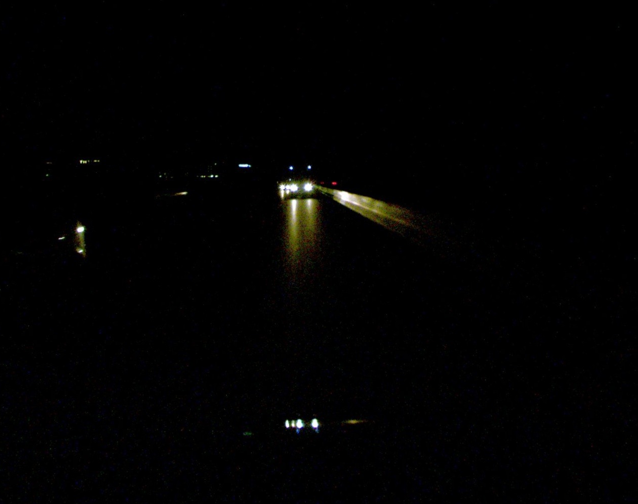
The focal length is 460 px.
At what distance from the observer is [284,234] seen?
48.1 feet

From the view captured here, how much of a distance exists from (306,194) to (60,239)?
3965 cm

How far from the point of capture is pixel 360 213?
68.6ft

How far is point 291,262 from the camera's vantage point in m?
9.56

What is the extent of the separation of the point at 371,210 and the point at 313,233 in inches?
191

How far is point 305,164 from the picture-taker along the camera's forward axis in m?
46.4

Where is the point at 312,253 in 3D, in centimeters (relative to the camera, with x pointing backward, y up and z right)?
(-1072, -3, -15)

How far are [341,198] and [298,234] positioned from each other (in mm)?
18970

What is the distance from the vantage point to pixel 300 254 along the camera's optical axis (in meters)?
10.6

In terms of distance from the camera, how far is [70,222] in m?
6.38

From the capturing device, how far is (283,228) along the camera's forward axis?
16.6 metres

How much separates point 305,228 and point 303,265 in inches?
275

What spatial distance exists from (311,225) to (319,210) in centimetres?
773

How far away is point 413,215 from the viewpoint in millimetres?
11526

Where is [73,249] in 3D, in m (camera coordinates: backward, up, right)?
(-6.34, 0.03, -3.43)

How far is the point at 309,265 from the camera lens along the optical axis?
9231 mm

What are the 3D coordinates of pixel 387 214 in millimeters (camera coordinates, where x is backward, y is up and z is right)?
(-14903, 1191, 2232)
